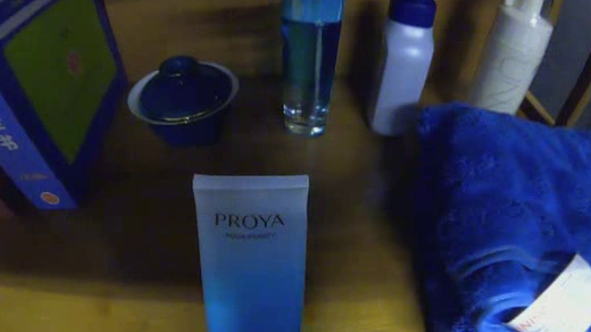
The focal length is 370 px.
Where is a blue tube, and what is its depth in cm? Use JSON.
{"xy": [257, 317], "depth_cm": 10.5}
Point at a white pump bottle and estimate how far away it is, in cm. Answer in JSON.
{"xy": [515, 48], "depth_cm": 17.6}
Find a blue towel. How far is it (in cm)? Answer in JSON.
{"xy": [535, 192], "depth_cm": 12.8}
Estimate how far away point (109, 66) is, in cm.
27.2
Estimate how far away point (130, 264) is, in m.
0.198
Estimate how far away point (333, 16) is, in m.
0.168
